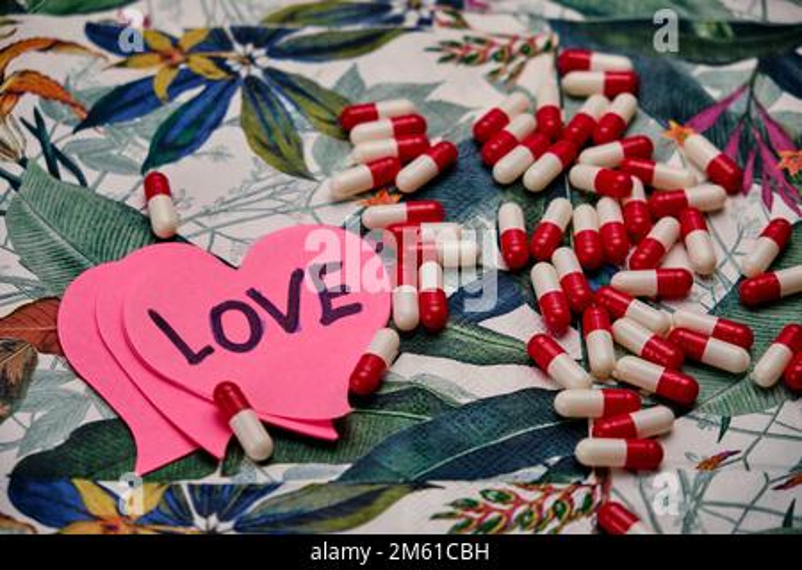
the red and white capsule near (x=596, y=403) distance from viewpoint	37 centimeters
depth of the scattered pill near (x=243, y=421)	37 centimeters
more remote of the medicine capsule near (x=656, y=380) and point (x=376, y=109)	point (x=376, y=109)
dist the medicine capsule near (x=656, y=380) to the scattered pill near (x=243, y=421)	10 centimeters
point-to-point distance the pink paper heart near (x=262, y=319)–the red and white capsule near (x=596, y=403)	8 centimeters
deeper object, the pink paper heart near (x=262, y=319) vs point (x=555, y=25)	point (x=555, y=25)
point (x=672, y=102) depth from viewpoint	45 centimeters
